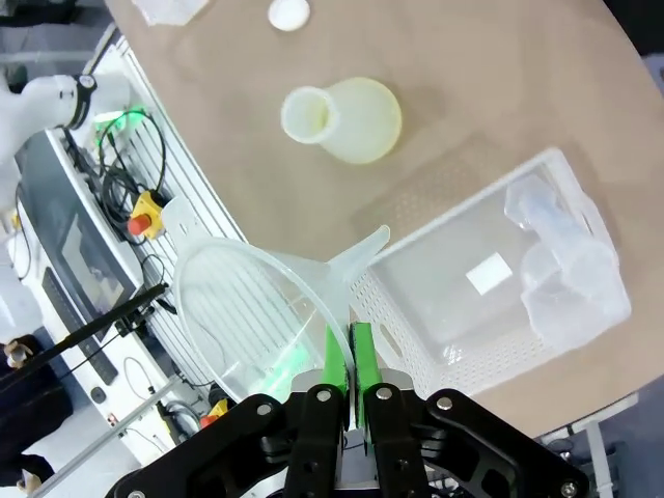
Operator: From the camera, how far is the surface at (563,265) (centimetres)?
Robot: About 33.7 cm from the camera.
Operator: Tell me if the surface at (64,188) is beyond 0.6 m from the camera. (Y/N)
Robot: Y
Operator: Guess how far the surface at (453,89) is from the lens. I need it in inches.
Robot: The depth is 15.5 in.
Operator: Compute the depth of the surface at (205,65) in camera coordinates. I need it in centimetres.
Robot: Depth: 48.9 cm.
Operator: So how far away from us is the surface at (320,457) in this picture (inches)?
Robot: Its depth is about 3.1 in.
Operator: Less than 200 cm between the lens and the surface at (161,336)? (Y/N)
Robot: Y
